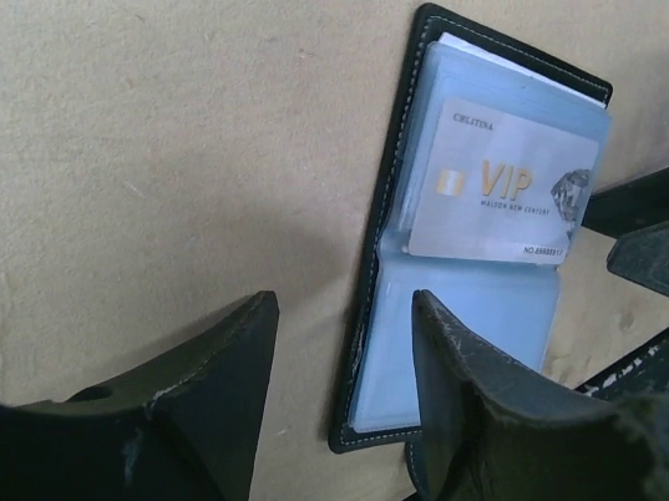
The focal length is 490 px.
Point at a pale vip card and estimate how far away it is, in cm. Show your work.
Location: (503, 196)
Endpoints: (487, 259), (523, 119)
Size in the image = sqrt((523 - 487)^2 + (259 - 119)^2) = 145 px
True size: about 5.3 cm
Distance from the camera = focal length * true size / size in the image = 490 * 5.3 / 145 = 17.9 cm
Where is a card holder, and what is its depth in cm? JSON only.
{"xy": [497, 133], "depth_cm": 17.1}
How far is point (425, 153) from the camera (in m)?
0.16
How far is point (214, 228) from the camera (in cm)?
14.0
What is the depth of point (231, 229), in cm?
14.3
